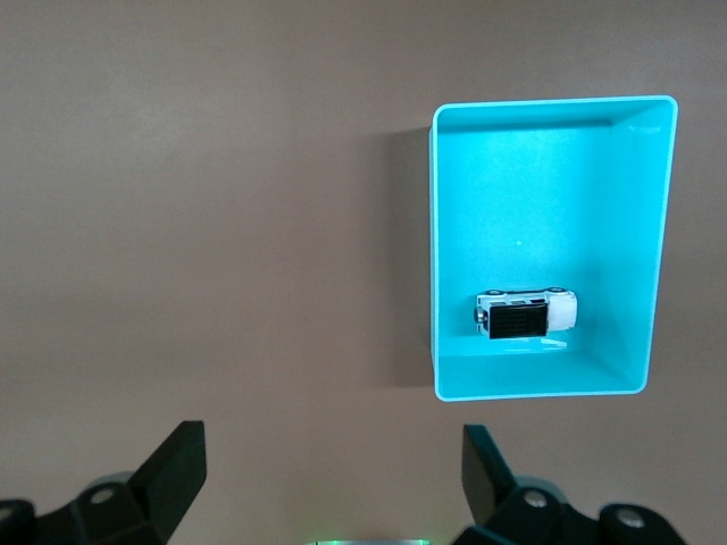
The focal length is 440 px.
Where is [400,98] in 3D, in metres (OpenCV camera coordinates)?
(0.041, -0.210, 0.523)

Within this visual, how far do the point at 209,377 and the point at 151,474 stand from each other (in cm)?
52.0

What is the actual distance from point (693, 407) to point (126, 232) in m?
0.80

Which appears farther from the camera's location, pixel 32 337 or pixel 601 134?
pixel 32 337

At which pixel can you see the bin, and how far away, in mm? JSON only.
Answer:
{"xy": [546, 390], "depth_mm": 502}

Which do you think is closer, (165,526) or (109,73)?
(165,526)

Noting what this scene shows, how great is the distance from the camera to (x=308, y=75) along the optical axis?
0.52m

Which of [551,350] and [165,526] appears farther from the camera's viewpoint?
[551,350]

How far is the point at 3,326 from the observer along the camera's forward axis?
588 millimetres

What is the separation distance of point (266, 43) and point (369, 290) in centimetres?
32.1

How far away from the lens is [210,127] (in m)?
0.53

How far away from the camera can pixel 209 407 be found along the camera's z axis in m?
0.61

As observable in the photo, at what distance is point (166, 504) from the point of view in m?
0.12

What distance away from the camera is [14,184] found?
547 millimetres

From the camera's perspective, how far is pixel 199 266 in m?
0.57

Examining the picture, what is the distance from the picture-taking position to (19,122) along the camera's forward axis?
0.53 m

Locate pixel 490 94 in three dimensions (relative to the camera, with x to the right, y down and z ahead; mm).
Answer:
(147, -214, 521)

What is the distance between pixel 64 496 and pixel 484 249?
70.7 centimetres
